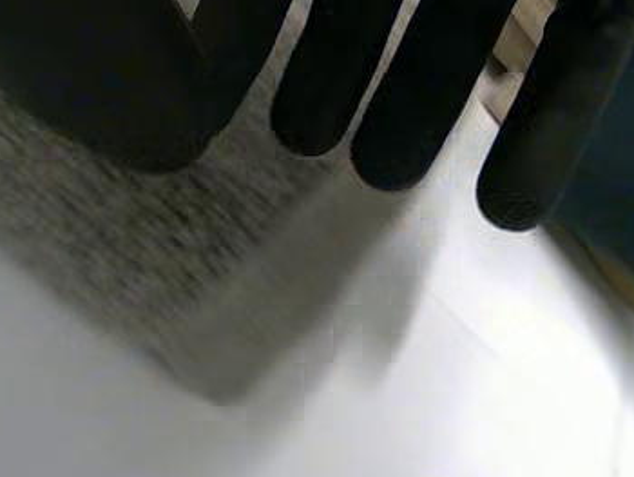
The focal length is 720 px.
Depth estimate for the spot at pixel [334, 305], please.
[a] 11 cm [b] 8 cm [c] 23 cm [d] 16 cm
[d]

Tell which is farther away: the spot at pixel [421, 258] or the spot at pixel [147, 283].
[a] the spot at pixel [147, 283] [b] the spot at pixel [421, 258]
[b]

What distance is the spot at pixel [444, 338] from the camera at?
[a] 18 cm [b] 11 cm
[a]

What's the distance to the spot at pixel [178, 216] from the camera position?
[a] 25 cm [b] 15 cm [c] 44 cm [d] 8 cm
[b]

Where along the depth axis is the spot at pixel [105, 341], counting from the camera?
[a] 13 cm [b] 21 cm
[a]

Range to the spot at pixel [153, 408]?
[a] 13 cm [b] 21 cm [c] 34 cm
[a]

